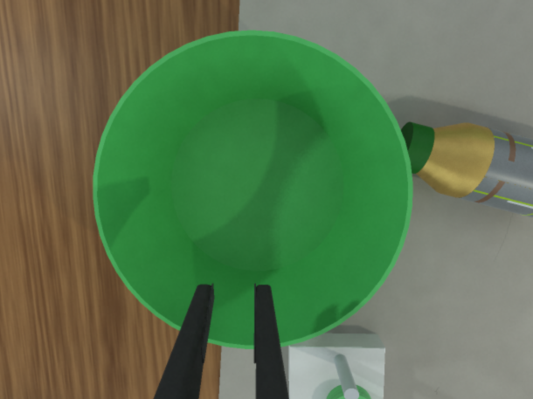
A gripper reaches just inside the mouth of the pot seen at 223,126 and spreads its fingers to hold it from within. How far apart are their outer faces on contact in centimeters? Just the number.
15.7
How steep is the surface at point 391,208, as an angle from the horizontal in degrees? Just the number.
79
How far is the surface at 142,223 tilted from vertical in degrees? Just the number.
14
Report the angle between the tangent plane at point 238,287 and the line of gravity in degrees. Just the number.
16
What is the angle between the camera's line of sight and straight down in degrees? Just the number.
7
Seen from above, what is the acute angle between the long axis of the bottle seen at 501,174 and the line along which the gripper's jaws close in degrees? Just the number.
14
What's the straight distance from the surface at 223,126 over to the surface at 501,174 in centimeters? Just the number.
17.2
